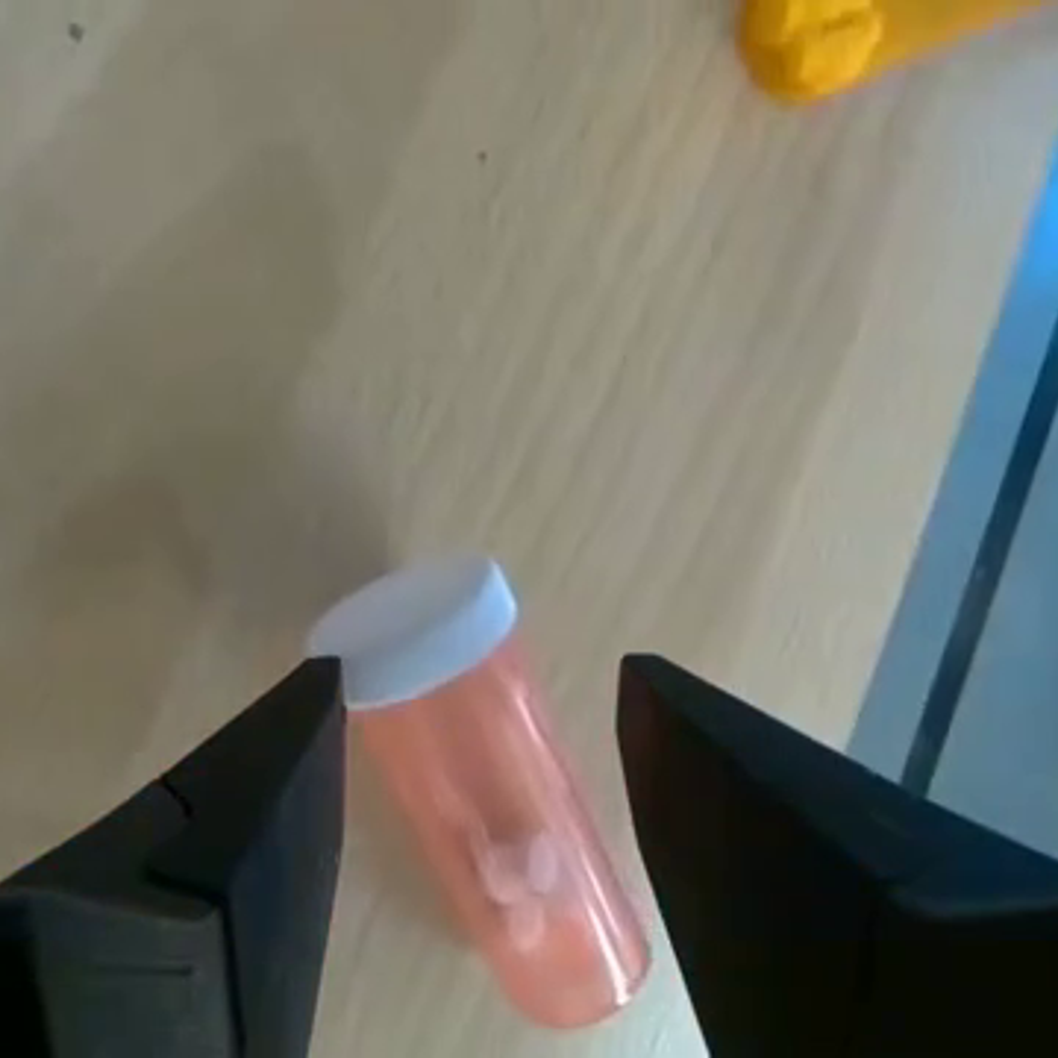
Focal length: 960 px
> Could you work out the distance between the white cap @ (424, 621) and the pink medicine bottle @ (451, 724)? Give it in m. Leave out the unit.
0.017
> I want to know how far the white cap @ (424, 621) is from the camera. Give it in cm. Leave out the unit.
11.7
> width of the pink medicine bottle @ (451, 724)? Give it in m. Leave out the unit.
0.023
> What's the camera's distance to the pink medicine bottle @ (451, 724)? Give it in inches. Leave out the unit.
4.9
